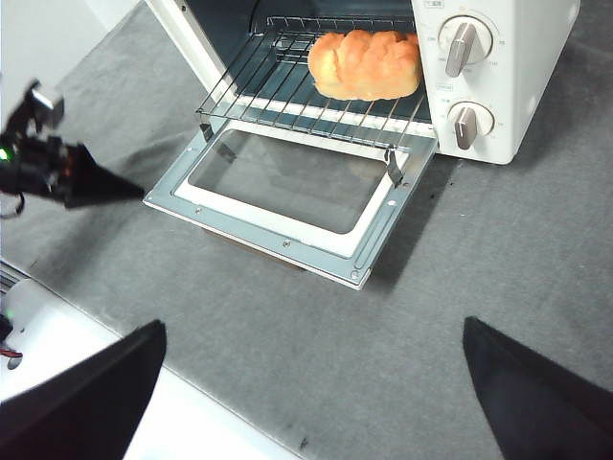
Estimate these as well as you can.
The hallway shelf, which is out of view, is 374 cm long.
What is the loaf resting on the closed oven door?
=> The door is open, and the loaf is on the wire rack.
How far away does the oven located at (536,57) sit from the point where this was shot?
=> 33.5 centimetres
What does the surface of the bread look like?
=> The bread has a bumpy, lobed surface.
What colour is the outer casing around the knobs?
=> The casing around the knobs is white.
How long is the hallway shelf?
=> The hallway shelf is 374 cm long.
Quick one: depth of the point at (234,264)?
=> 45.6 centimetres
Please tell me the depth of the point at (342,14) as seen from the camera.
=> 50.8 centimetres
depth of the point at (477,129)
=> 35.3 centimetres
